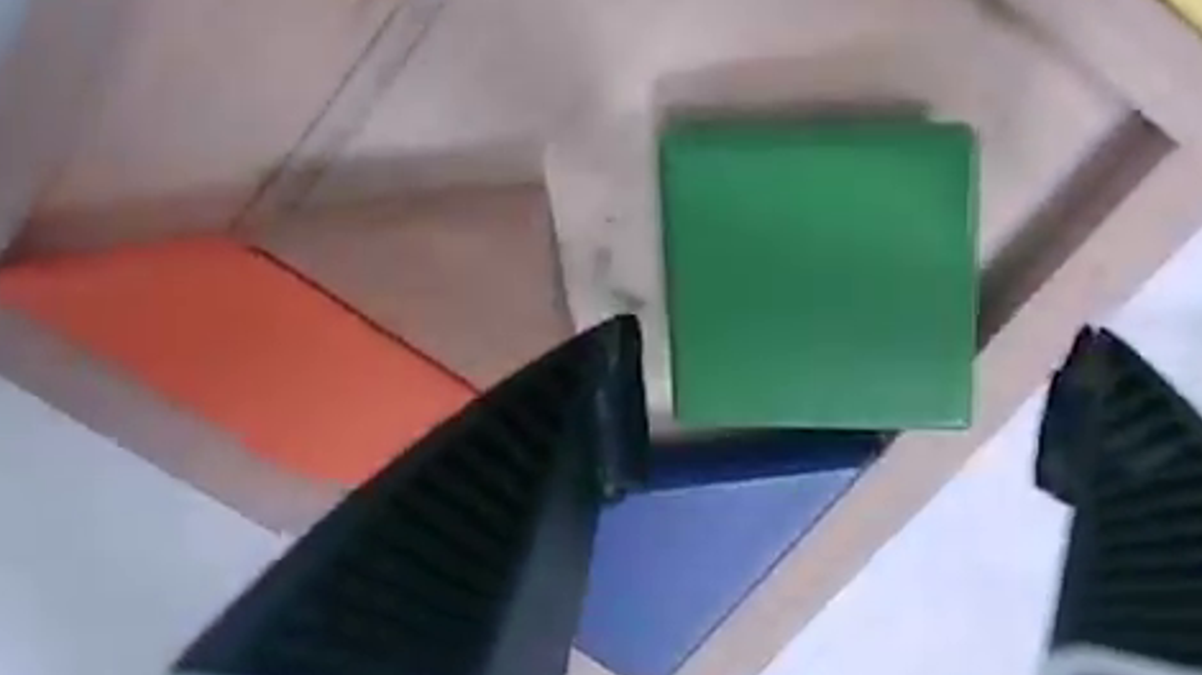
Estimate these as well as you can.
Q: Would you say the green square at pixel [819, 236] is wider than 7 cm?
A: No.
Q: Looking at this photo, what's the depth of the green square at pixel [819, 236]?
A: 12.9 cm.
